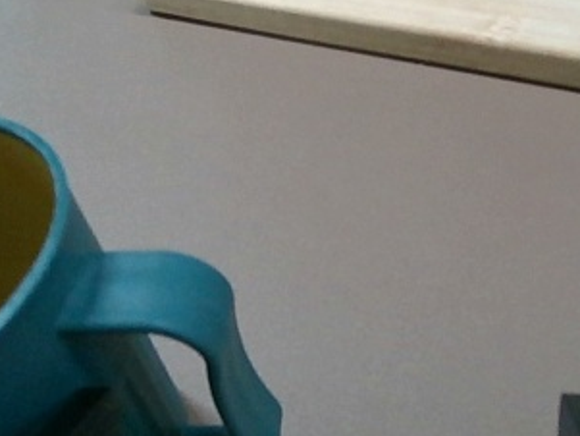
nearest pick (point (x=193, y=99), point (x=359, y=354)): point (x=359, y=354)
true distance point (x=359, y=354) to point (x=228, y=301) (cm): 8.1
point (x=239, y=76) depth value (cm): 33.1
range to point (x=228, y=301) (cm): 15.3
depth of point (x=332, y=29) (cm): 32.7
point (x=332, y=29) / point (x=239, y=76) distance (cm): 4.6
